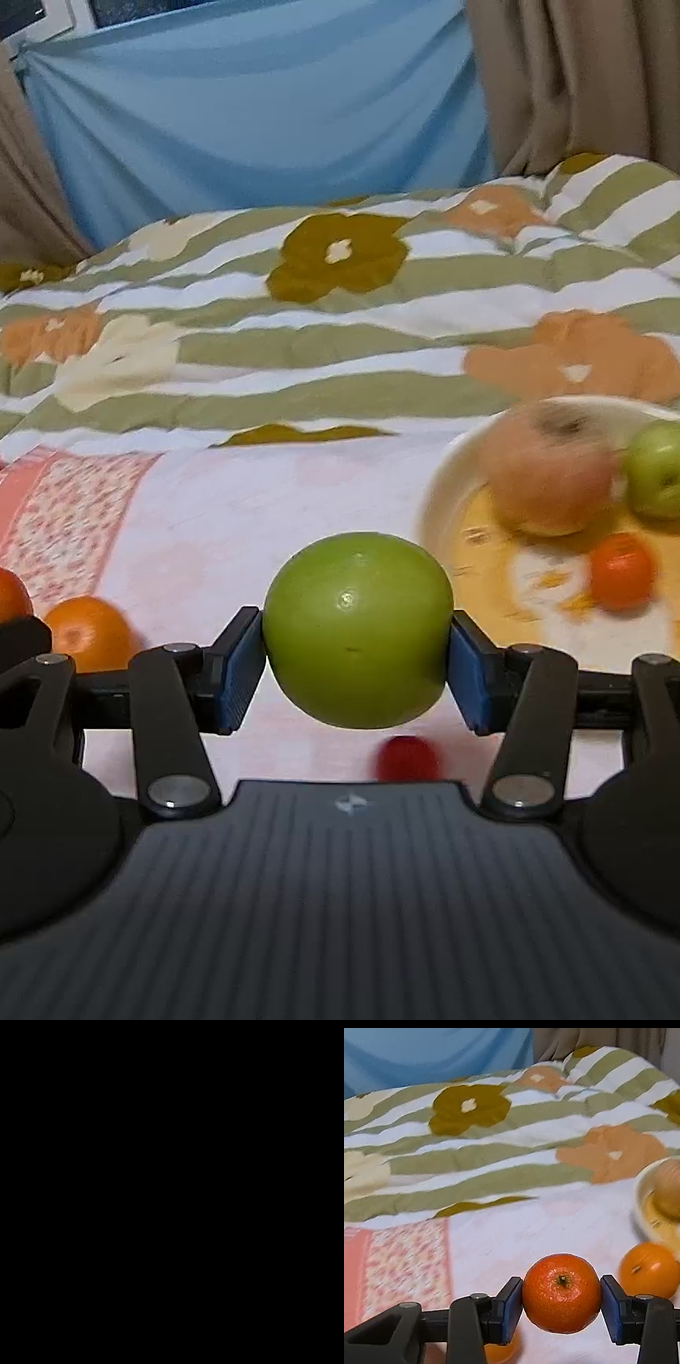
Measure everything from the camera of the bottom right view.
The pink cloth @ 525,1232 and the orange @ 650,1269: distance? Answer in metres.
Straight line: 0.158 m.

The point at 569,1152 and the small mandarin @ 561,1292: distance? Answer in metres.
Straight line: 0.685 m.

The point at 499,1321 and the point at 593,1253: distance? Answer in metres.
Straight line: 0.248 m.

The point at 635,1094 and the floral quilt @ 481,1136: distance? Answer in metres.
Straight line: 0.562 m.

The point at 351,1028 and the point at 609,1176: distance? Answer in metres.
Straight line: 1.285 m.

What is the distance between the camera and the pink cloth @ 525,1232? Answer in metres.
It's about 0.371 m away.

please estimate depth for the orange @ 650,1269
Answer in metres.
Roughly 0.253 m from the viewpoint.

